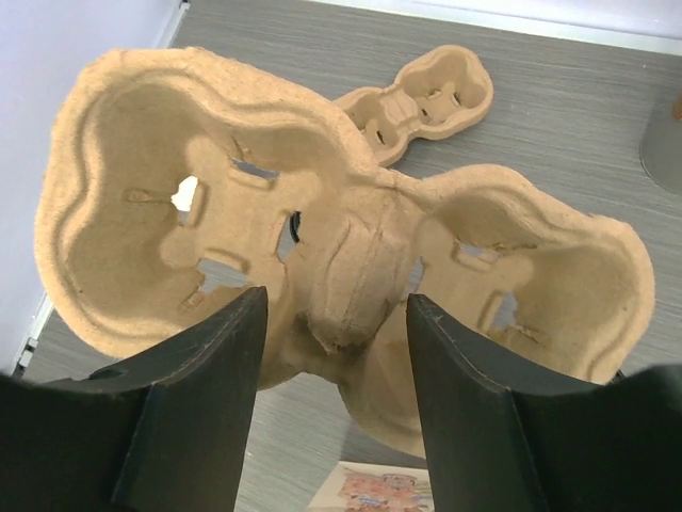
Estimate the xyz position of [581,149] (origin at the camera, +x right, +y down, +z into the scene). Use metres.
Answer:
(0.289, -0.128, 0.501)

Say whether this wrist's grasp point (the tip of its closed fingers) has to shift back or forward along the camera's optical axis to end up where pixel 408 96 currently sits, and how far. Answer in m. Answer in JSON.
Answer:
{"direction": "forward", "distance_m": 0.347}

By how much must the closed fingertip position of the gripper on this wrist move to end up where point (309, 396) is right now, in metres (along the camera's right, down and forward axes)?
(-0.037, 0.151, 0.351)

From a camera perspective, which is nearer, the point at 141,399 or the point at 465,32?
the point at 141,399

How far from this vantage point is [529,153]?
0.512m

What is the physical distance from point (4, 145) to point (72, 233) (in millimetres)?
558

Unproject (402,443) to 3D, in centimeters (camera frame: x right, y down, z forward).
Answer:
(2.1, 6.7, 14.7)

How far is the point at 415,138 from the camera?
0.544 meters

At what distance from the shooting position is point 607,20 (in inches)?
20.77

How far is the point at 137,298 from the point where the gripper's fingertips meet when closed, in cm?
7.4

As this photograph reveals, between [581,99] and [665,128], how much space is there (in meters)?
0.107

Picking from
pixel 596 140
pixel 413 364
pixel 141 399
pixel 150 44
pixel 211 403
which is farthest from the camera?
pixel 150 44

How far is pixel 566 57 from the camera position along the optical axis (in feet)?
1.739

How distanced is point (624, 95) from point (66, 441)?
631 mm

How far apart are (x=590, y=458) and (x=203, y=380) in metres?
0.068

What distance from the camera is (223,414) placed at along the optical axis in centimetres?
9.9

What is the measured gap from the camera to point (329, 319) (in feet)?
0.444

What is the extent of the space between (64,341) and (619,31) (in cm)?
85.3

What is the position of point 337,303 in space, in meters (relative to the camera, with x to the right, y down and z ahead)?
(-0.002, 0.015, 0.133)

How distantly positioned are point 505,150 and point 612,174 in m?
0.124

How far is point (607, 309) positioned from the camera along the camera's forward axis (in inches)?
5.22

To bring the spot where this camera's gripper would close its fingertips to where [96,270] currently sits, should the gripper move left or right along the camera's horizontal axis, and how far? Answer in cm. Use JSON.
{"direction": "left", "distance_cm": 8.4}

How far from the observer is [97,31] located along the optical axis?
61.4 centimetres

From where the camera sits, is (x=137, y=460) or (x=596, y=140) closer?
(x=137, y=460)

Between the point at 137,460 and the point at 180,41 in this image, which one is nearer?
the point at 137,460

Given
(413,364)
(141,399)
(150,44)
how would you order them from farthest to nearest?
(150,44)
(413,364)
(141,399)

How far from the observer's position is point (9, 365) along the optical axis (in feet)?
2.062
